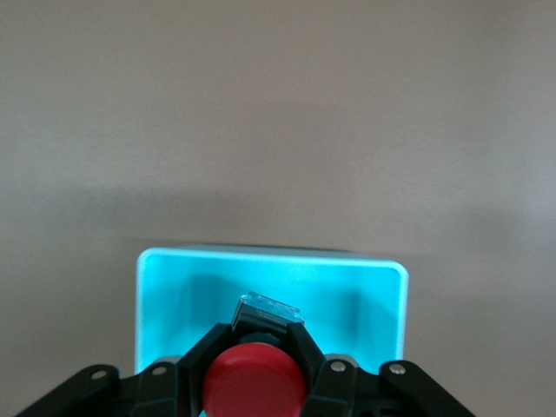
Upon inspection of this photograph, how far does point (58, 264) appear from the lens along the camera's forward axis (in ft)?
0.834

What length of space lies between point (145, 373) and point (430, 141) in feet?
0.748

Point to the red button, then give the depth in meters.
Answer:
(253, 387), 0.112 meters

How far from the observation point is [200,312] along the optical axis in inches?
9.86

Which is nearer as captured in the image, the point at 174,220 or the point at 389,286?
the point at 389,286

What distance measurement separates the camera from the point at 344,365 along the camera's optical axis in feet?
0.365

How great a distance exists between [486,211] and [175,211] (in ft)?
0.748

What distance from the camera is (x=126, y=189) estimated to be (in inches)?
9.84

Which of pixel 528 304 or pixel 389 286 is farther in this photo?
pixel 528 304

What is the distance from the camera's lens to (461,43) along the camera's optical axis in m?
0.239

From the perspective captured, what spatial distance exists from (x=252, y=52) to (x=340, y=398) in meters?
0.228

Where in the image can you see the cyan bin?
(268, 258)

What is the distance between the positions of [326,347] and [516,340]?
14.2cm

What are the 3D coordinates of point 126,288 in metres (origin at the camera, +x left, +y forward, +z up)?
(0.117, 0.254, -0.058)

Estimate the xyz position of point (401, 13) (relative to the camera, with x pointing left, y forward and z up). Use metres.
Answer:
(-0.087, 0.239, 0.142)

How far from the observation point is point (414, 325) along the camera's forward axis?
250 mm

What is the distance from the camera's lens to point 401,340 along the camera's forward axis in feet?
0.590

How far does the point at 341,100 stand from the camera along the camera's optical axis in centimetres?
24.3
